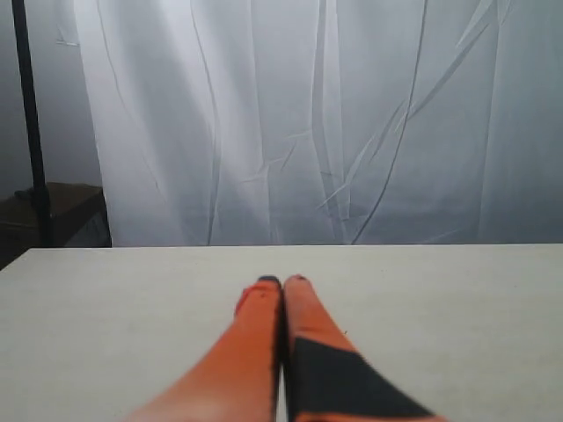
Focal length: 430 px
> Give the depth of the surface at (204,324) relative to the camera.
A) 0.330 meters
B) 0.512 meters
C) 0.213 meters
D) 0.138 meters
B) 0.512 meters
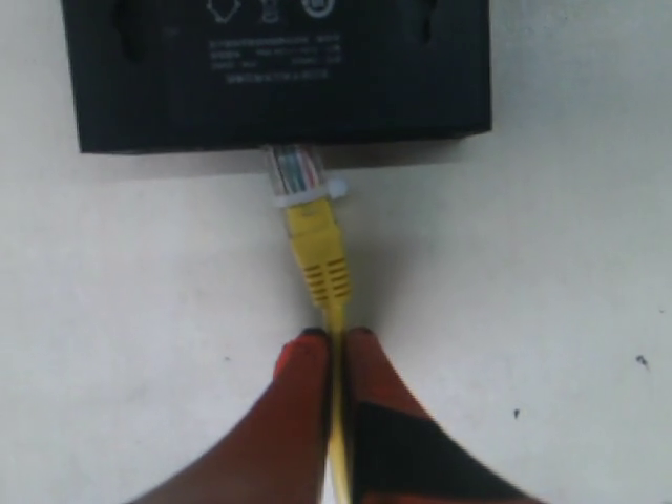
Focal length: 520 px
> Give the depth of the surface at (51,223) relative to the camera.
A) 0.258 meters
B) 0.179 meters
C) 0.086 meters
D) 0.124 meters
D) 0.124 meters
